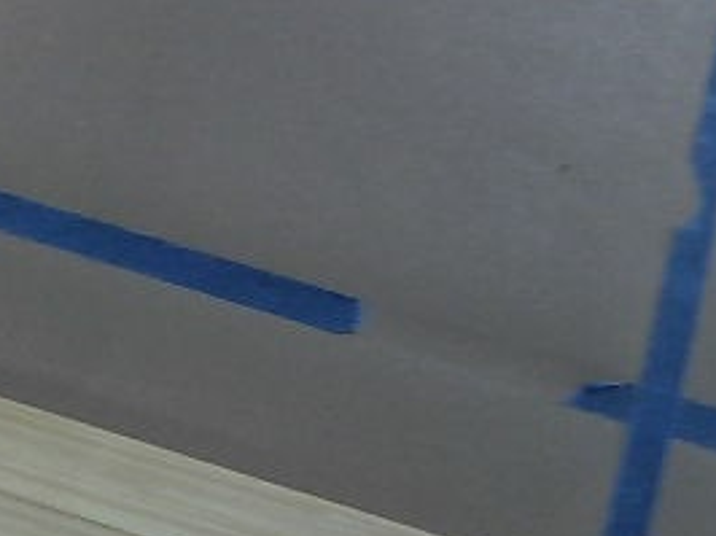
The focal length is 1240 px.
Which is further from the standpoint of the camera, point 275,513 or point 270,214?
point 270,214

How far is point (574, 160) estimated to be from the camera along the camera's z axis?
1.043 feet

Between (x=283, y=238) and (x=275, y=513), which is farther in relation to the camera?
(x=283, y=238)

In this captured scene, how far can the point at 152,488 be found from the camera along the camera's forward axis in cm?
28.5

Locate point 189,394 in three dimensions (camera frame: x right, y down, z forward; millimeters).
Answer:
(-41, 31, 305)

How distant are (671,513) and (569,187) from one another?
0.081 meters

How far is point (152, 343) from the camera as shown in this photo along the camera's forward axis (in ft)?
1.006

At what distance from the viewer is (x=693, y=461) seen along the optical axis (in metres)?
0.305

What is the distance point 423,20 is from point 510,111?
33 mm

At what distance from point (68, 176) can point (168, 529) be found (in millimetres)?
93

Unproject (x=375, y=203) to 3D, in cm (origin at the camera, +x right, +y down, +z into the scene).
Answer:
(0.4, -1.6, 31.5)

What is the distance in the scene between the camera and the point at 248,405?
30.4 centimetres

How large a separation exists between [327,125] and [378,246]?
0.034 metres

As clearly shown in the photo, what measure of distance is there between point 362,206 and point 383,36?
4.6 centimetres

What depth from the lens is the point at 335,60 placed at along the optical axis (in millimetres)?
322

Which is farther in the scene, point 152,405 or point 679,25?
point 679,25

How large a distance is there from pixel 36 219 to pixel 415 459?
0.112 metres

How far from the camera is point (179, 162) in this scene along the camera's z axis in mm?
316

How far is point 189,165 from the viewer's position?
315mm

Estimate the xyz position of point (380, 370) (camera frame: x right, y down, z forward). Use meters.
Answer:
(0.005, 0.025, 0.307)

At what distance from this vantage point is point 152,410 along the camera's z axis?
304 millimetres
